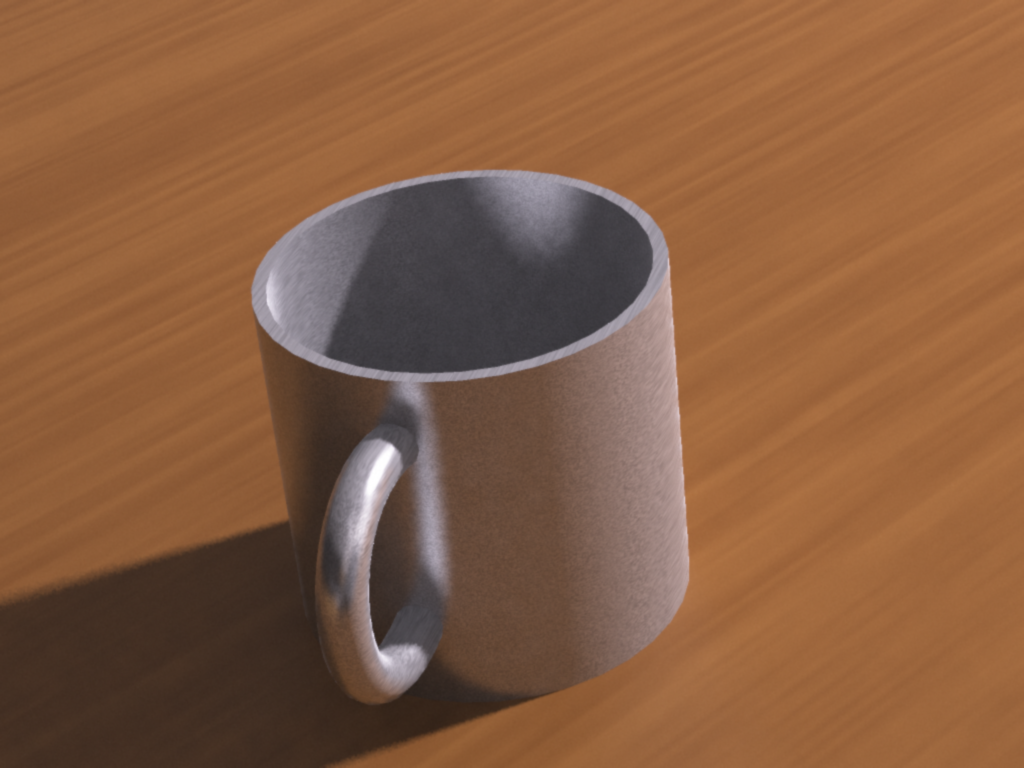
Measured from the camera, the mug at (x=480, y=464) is 19 inches away.
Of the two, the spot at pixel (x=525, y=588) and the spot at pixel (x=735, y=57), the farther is the spot at pixel (x=735, y=57).
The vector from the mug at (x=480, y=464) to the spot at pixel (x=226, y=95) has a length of 12 inches.
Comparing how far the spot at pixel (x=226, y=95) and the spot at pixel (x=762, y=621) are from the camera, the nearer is the spot at pixel (x=762, y=621).
